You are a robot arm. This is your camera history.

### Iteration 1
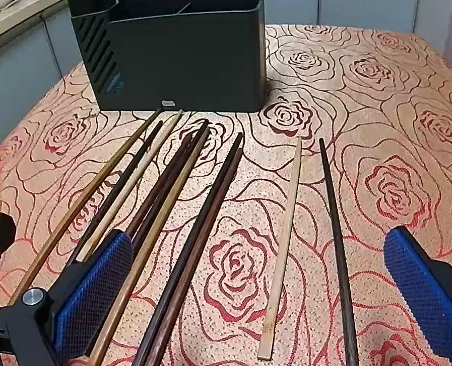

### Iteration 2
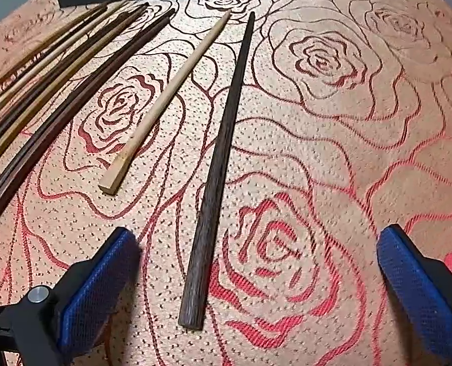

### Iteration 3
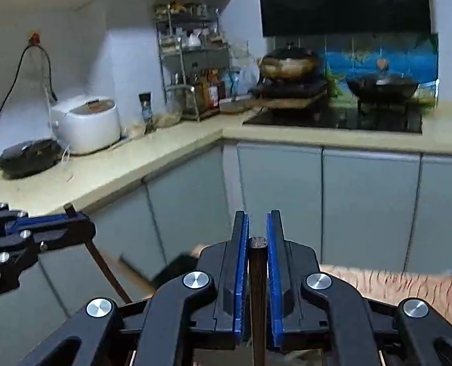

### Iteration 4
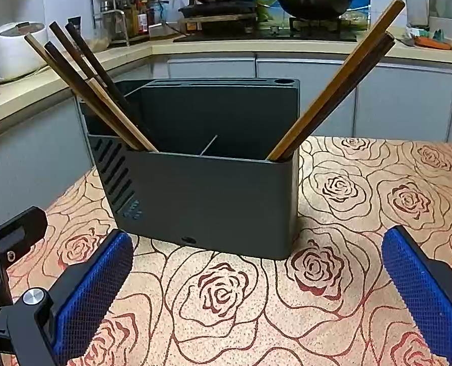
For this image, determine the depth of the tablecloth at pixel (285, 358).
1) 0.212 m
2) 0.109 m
1) 0.212 m
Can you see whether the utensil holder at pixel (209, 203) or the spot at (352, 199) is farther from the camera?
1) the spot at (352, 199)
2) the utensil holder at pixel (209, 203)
1) the spot at (352, 199)
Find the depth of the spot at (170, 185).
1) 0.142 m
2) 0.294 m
2) 0.294 m
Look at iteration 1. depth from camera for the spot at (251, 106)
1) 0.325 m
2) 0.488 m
1) 0.325 m
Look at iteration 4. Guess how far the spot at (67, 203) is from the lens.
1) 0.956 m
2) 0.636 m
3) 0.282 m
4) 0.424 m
4) 0.424 m
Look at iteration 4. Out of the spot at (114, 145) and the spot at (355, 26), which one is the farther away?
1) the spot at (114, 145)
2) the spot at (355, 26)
2) the spot at (355, 26)
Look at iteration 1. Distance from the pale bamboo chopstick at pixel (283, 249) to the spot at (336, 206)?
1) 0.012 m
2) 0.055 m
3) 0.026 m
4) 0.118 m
2) 0.055 m
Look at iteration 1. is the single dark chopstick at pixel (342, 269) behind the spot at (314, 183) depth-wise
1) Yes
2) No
2) No
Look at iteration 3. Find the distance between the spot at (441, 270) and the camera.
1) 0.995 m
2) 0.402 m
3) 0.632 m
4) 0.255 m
1) 0.995 m
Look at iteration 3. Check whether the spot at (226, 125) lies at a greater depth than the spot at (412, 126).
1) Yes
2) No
1) Yes
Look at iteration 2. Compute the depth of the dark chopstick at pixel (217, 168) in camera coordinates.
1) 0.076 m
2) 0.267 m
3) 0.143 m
3) 0.143 m
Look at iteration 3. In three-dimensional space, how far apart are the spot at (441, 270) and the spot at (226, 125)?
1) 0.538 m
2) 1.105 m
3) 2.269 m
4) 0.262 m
2) 1.105 m
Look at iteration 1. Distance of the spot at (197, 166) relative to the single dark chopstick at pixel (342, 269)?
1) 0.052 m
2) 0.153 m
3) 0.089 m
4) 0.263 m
2) 0.153 m
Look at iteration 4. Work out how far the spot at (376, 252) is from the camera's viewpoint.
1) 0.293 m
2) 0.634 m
1) 0.293 m
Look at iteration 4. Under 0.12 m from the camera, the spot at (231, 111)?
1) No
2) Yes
1) No
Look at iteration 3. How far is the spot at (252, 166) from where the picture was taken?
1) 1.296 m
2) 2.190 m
1) 1.296 m
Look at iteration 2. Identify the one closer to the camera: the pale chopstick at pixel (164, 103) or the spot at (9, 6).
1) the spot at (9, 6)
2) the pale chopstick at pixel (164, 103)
2) the pale chopstick at pixel (164, 103)
